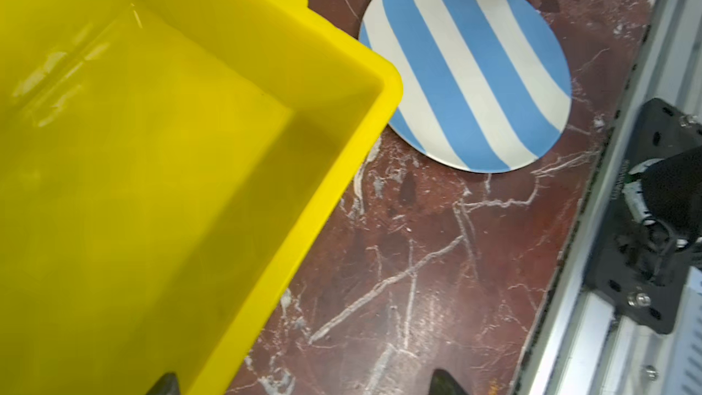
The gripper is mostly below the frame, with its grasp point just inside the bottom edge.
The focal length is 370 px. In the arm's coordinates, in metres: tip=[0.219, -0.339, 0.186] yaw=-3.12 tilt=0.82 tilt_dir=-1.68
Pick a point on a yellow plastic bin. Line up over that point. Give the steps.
Yellow plastic bin: pixel (67, 162)
Spot straight below the gripper: (266, 347)
Gap right in the image ~ -0.148 m
Gap up in the image ~ 0.119 m
Image right, in the arm's axes = (cos(yaw), sin(yaw)) = (cos(-3.12), sin(-3.12)) = (-1.000, -0.022)
Image up, in the arm's axes = (-sin(yaw), cos(yaw)) = (0.022, -1.000)
Move = gap right * image right + gap up * image up = -0.148 * (-1.000, -0.022) + 0.119 * (0.022, -1.000) = (0.151, -0.116) m
New position = tip + move = (0.219, -0.339) + (0.151, -0.116) = (0.370, -0.455) m
Length of the move = sqrt(0.151**2 + (-0.116)**2) = 0.190 m
Lined up already (within 0.02 m)? 0.190 >= 0.02, so no
